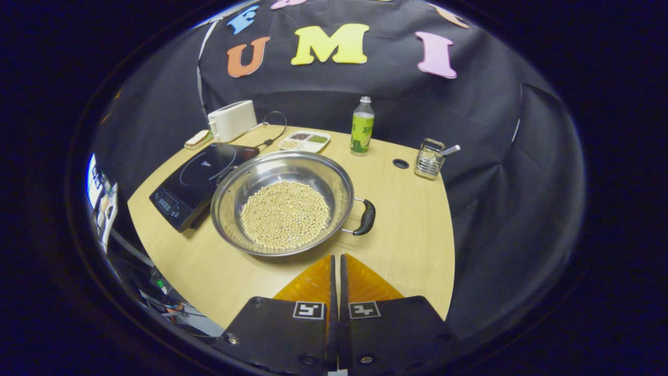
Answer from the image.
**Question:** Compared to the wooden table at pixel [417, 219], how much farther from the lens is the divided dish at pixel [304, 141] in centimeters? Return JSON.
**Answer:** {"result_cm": 24.2}

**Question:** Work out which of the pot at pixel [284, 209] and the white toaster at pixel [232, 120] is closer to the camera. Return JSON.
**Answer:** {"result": "pot"}

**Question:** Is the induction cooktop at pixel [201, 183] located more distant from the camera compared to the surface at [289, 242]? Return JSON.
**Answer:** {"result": true}

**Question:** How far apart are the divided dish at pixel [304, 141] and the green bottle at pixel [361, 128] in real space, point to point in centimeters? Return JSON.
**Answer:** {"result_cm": 22.4}

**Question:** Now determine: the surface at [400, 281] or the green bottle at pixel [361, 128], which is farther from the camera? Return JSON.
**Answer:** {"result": "green bottle at pixel [361, 128]"}

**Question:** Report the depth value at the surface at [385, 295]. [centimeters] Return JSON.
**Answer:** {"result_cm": 7.9}

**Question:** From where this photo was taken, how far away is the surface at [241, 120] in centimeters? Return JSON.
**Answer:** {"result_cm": 61.8}

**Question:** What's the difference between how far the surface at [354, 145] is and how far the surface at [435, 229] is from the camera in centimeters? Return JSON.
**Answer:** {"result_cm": 20.0}

